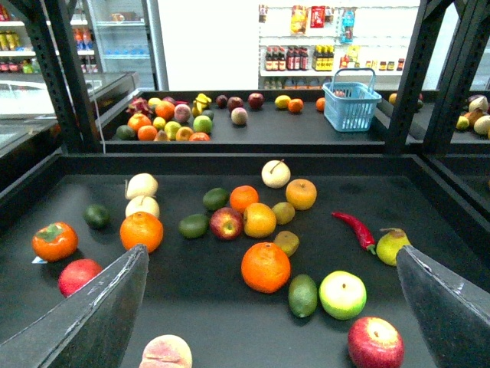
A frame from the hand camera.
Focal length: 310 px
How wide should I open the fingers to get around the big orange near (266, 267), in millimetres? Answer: about 95mm
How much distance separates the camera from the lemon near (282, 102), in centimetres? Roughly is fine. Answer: about 178cm
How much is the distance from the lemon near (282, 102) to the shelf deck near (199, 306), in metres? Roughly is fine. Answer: about 1.42m
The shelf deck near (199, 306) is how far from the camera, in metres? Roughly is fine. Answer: about 0.59m
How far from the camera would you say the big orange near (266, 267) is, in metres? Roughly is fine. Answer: about 0.59m
